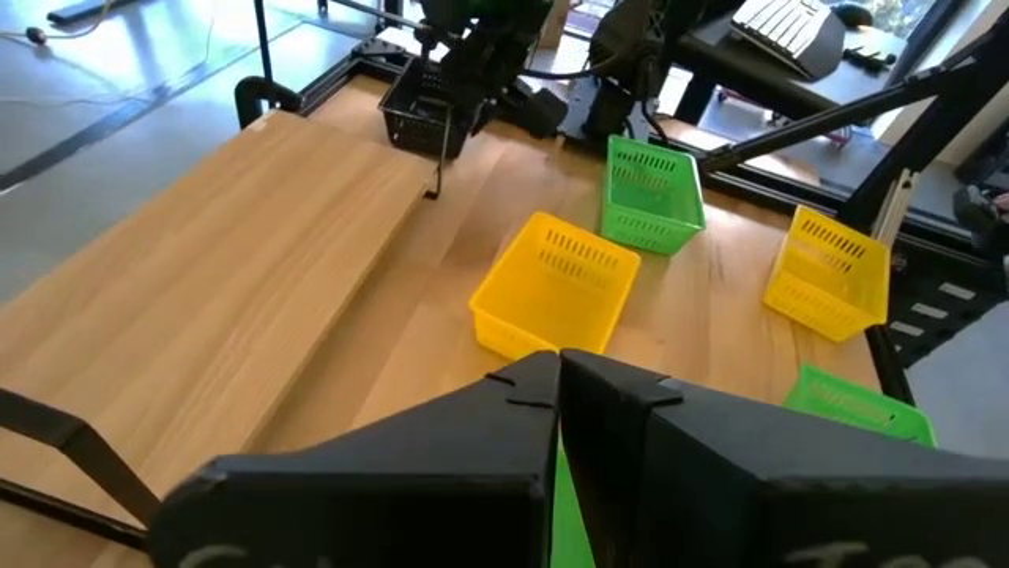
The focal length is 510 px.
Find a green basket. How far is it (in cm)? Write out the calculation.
Pixel: (667, 199)
Edges: (605, 191), (702, 202)
Apparent size = √((702 - 605)² + (202 - 191)²) = 98 px
Physical size ≈ 12.5 cm
Distance = focal length · physical size / apparent size = 510 · 12.5 / 98 = 65.1 cm
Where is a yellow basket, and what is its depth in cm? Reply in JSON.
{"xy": [547, 300], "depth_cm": 51.8}
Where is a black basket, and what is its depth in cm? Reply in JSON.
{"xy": [415, 139], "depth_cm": 63.1}
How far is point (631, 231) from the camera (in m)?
0.592
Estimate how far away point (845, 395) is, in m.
0.456
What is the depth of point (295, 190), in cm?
49.3
